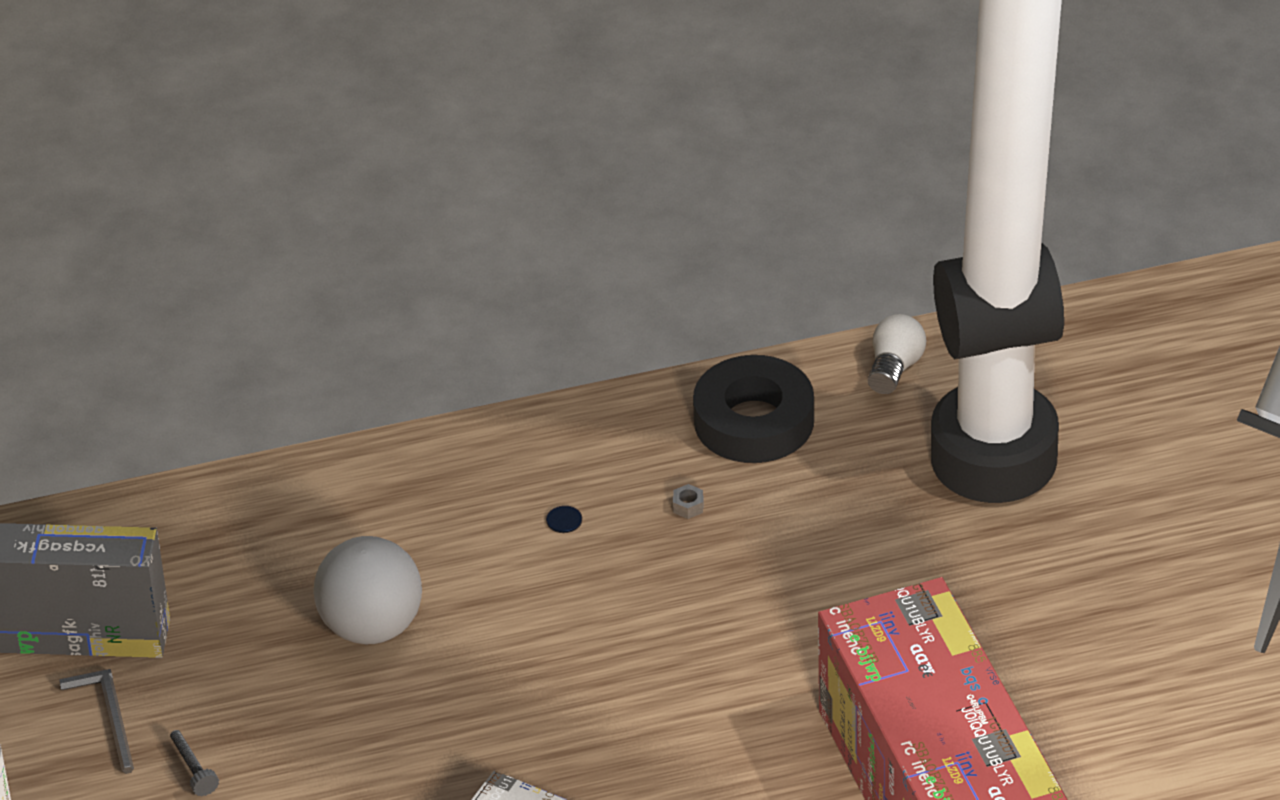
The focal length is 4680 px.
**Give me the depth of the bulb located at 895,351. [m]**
approx. 2.58 m

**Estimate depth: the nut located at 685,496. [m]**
approx. 2.53 m

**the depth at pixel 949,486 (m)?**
approx. 2.53 m

